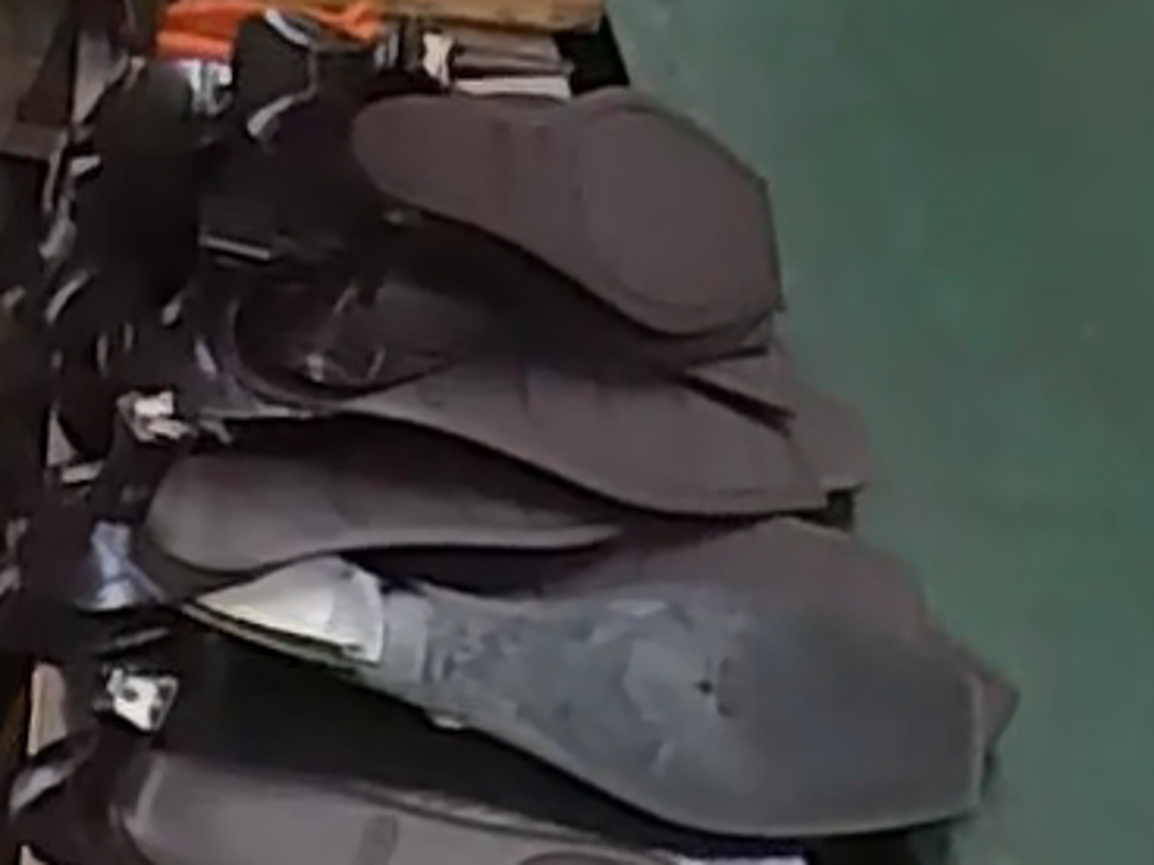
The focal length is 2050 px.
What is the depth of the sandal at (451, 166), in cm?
59.8
